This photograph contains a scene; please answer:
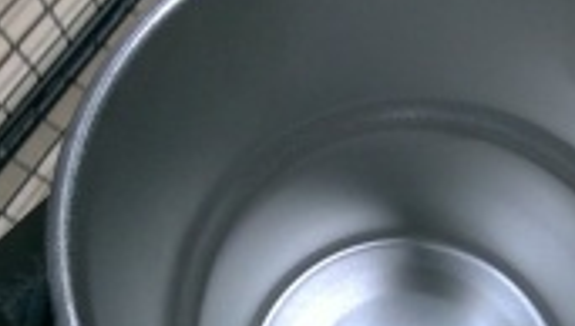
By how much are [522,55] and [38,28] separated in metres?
0.17

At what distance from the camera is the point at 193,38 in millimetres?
74

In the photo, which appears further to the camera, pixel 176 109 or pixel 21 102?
pixel 21 102

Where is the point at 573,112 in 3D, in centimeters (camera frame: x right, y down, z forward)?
(3.6, -0.6, 8.9)

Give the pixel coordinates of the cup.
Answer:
(455,250)

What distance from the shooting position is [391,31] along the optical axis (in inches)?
3.52

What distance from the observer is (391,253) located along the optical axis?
12.7cm

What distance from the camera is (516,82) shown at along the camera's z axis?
92mm

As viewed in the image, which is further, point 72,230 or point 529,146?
point 529,146

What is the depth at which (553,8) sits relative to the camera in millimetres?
81

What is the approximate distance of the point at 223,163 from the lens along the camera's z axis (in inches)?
3.61

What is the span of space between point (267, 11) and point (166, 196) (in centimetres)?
2.3

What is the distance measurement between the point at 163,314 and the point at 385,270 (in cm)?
5.4

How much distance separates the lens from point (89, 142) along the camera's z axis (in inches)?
2.55

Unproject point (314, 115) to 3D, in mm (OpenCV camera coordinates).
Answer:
(4, -6, 99)

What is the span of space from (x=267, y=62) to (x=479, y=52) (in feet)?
0.09

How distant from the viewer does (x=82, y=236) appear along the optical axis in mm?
64
